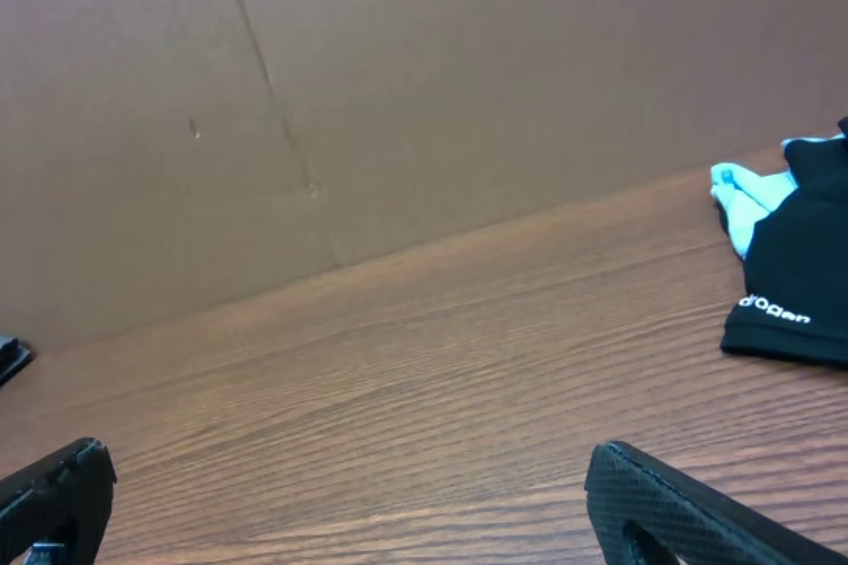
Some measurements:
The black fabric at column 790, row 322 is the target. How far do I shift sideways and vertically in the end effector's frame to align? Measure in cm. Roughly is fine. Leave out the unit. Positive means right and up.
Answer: 26, -8
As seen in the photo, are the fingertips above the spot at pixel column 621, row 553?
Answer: Yes
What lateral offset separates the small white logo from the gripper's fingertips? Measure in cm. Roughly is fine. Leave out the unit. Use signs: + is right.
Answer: 25
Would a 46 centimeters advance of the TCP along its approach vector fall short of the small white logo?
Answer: No
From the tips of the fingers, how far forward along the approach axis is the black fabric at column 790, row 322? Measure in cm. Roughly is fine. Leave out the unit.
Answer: 19
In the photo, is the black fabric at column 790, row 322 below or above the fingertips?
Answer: Above
